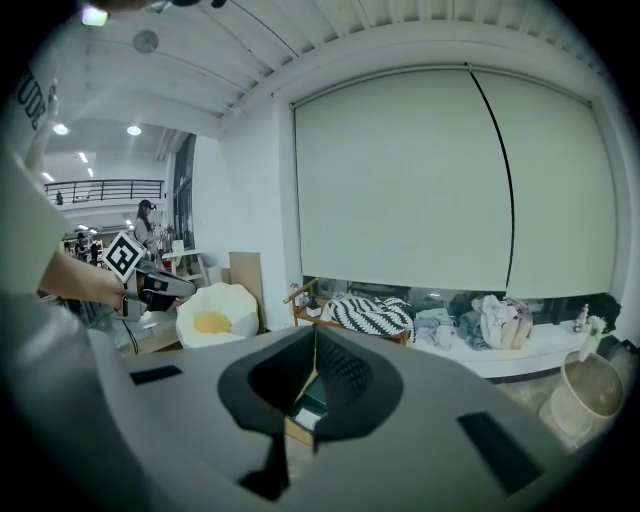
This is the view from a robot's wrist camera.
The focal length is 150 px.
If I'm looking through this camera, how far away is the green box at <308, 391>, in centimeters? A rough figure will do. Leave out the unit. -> 52
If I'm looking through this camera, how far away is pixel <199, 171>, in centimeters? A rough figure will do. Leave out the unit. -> 218
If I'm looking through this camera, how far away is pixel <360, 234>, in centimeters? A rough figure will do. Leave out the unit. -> 116
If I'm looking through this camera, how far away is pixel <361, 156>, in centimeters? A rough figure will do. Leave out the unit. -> 105
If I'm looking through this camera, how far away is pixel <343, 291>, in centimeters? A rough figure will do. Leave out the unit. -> 194
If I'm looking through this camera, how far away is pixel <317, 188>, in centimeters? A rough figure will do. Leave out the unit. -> 129
